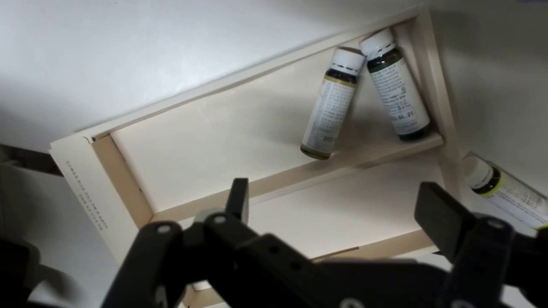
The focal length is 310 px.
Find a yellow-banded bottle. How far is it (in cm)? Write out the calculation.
Location: (329, 111)
Edge pixels: (313, 157), (353, 48)
Size in pixels = √((353 − 313)² + (157 − 48)²) = 116 px
Physical size ≈ 8.1 cm
Depth = focal length × physical size ÷ size in pixels = 310 × 8.1 ÷ 116 = 21.6 cm
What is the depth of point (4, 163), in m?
0.275
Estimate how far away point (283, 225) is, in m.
0.272
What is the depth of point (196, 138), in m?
0.255
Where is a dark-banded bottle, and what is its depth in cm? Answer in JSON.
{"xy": [400, 94], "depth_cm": 21.2}
